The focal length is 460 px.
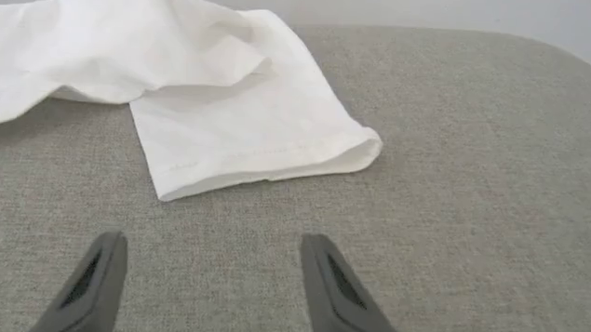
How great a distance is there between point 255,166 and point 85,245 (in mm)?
76

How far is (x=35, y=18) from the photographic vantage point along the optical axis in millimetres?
227

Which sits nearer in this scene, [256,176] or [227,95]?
[256,176]

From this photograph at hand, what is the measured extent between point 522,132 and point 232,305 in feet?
0.643

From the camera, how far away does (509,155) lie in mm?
252

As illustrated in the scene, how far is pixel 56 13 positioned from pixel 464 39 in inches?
11.18

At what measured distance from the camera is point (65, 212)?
0.551ft

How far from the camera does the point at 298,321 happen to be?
15.4cm

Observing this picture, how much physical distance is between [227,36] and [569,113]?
8.18 inches

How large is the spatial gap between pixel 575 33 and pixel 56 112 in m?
0.524

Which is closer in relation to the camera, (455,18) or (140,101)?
(140,101)

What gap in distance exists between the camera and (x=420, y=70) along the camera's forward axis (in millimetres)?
308

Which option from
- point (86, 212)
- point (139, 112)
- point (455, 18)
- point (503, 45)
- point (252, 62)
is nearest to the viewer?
point (86, 212)

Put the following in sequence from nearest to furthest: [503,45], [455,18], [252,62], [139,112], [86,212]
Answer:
[86,212] < [139,112] < [252,62] < [503,45] < [455,18]

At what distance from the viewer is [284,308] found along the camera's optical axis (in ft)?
0.513

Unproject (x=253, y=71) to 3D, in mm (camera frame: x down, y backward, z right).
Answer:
(-50, -245, -23)

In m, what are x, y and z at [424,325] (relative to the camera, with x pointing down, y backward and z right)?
(0.055, -0.165, 0.043)

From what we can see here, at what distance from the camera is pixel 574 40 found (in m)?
0.533

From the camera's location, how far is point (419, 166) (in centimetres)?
23.1

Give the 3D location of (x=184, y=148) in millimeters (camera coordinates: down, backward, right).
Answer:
(-8, -197, -49)

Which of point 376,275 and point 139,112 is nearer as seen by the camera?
point 376,275

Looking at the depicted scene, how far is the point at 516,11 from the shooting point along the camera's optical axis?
0.500 meters

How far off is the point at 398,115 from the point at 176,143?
126 mm
